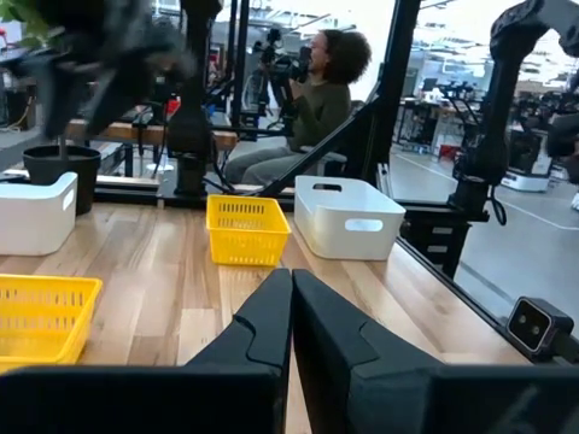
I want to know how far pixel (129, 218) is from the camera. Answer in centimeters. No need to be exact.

65 centimeters

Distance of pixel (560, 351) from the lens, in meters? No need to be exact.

0.51 meters

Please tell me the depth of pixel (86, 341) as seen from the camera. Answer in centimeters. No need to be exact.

36 centimeters

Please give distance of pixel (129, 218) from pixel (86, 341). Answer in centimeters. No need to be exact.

33 centimeters

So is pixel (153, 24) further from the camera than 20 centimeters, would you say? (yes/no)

yes

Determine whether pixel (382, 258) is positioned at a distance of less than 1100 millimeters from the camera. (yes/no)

yes

